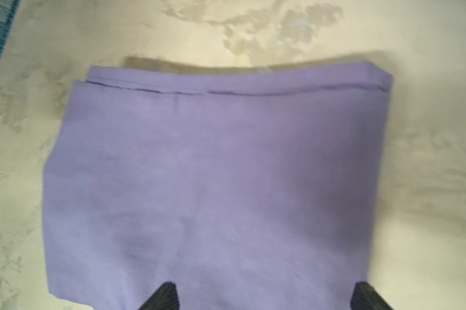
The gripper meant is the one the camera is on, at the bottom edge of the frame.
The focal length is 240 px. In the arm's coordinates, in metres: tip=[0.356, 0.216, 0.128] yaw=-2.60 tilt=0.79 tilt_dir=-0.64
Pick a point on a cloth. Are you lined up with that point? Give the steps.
Cloth: at (210, 178)
Spot straight below the gripper: (315, 264)
Offset right in the picture: about -0.079 m
Offset up in the picture: about 0.064 m
Picture right, in the arm's axes = (cos(yaw), sin(yaw)) = (cos(-2.60), sin(-2.60)) = (-0.857, -0.516)
Picture up, in the arm's axes = (-sin(yaw), cos(yaw)) = (0.516, -0.857)
Move = offset right * picture right + offset up * picture up = -0.079 * (-0.857, -0.516) + 0.064 * (0.516, -0.857) = (0.101, -0.014) m
Goal = tip + move = (0.356, 0.216) + (0.101, -0.014) = (0.457, 0.202) m
Length of the move = sqrt(0.101^2 + (-0.014)^2) = 0.102 m
Lined up (within 0.02 m)? 0.102 >= 0.02, so no
